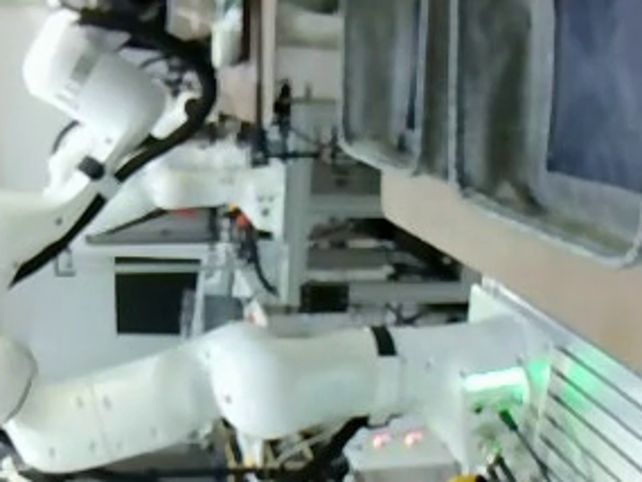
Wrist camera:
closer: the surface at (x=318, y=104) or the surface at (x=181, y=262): the surface at (x=318, y=104)
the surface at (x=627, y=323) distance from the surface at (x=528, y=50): 0.26 metres
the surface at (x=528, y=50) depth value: 0.70 metres
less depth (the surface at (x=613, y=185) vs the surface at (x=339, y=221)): the surface at (x=613, y=185)
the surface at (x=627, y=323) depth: 0.58 metres
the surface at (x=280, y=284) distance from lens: 2.58 metres
